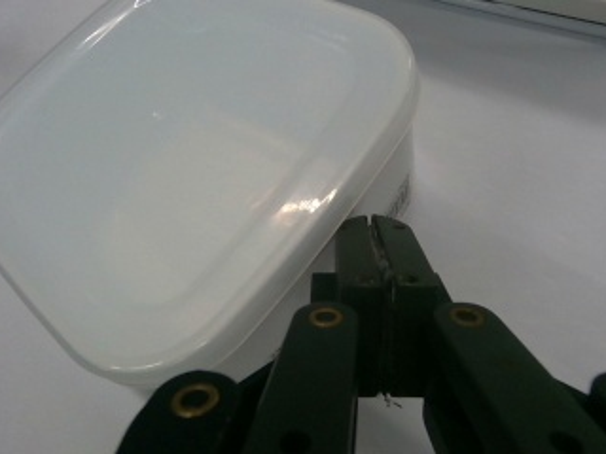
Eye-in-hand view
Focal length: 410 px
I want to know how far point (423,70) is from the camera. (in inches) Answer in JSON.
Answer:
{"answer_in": 7.1}
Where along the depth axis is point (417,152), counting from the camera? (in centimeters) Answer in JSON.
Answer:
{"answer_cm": 16.3}
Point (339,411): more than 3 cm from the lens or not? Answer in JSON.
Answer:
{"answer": true}
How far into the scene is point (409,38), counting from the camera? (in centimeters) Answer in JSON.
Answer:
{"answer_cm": 19.1}
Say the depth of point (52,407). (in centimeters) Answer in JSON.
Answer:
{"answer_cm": 16.4}
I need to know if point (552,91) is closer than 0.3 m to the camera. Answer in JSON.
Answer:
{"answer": true}
